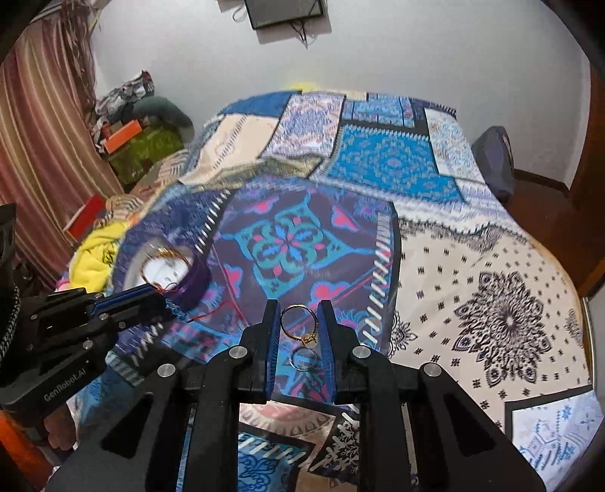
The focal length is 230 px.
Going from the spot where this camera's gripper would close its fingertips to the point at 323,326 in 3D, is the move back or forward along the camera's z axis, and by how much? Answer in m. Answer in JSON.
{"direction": "back", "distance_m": 0.030}

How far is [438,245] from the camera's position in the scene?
0.194 meters

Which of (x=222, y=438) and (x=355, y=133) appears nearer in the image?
(x=222, y=438)

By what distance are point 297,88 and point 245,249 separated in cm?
130.3

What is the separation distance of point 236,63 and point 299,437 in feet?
5.246

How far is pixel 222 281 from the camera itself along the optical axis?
225 mm

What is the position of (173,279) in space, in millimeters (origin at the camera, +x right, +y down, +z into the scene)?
(-124, 30, 215)

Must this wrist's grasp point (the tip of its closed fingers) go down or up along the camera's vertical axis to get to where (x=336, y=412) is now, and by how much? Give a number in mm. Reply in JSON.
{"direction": "down", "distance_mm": 81}

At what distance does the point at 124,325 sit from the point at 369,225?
0.229m

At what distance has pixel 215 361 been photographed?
0.235 ft

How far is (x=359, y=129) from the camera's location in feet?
1.604

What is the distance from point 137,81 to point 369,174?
1731mm

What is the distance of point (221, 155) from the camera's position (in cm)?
52.9

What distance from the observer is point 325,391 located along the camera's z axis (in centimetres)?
15.0

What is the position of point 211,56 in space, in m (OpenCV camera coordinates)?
(-0.519, -1.206, 1.013)

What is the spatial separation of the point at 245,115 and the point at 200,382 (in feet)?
2.226

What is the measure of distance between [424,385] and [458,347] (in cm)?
9.6

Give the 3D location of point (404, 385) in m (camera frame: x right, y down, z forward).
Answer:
(0.036, 0.045, 0.062)

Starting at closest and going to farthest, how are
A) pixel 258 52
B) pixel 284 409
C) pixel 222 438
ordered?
pixel 222 438 → pixel 284 409 → pixel 258 52

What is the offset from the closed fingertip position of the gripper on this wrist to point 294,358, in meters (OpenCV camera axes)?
(-0.002, 0.051, 0.045)

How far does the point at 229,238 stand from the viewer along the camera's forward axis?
24.6cm

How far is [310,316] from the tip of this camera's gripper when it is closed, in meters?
0.063

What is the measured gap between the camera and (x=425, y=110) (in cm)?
47.4

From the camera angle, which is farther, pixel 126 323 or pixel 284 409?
pixel 284 409

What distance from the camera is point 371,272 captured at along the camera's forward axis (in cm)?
19.1

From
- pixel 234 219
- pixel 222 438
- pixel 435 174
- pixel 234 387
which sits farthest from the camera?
pixel 435 174

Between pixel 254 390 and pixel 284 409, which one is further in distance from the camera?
pixel 284 409
